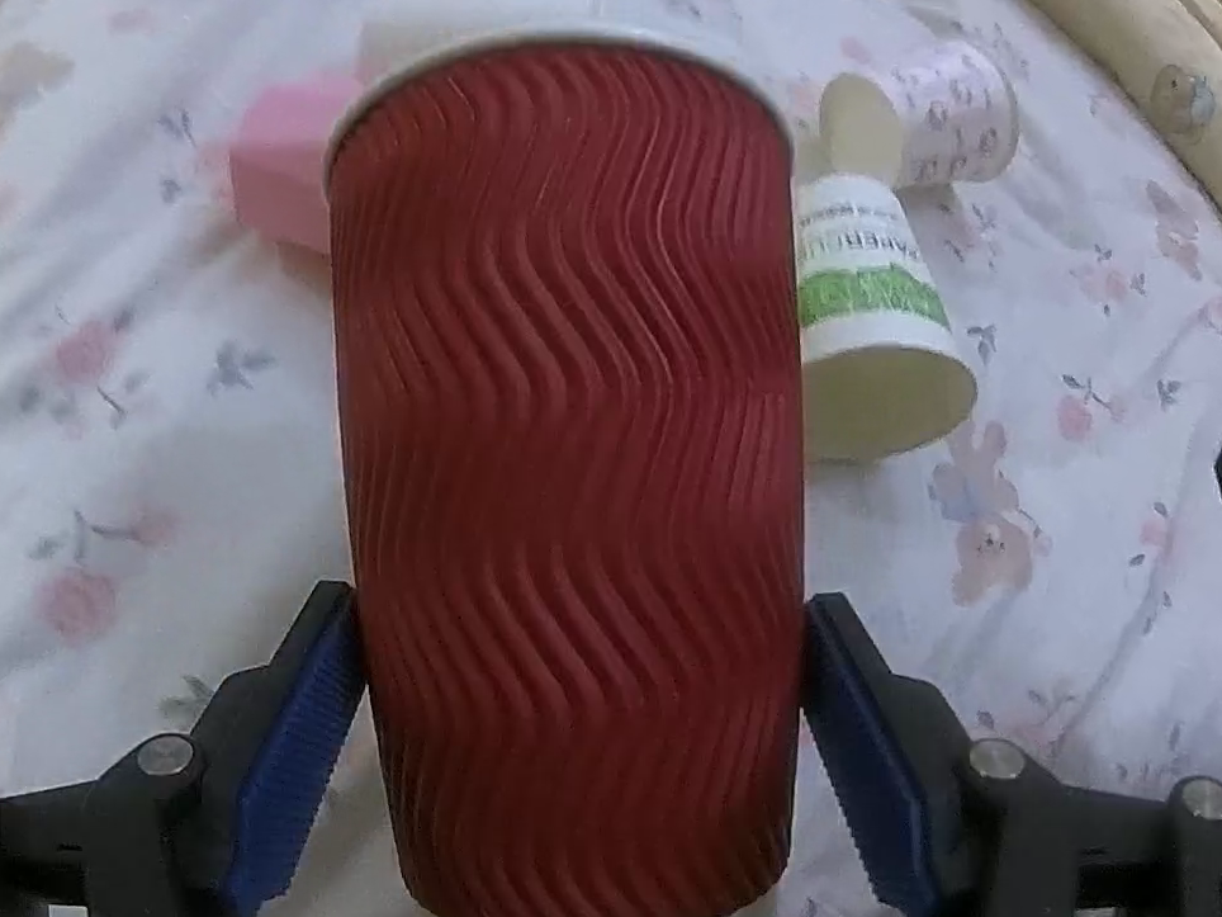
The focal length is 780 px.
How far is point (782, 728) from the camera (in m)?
0.098
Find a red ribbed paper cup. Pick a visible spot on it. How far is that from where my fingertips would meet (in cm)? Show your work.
Where the fingertips would meet: at (577, 608), depth ≈ 13.1 cm
Red ribbed paper cup: at (557, 227), depth ≈ 9.1 cm
Ahead = object depth − fingertip depth = 9.1 − 13.1 = -4.0 cm
Right of the fingertips ≈ -0.2 cm
Down from the fingertips ≈ -5.6 cm
Straight-line distance = √(ahead² + right² + down²) = √((-4.0)² + (-0.2)² + (-5.6)²) = 6.9 cm
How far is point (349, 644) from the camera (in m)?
0.104
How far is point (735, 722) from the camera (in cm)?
9.2
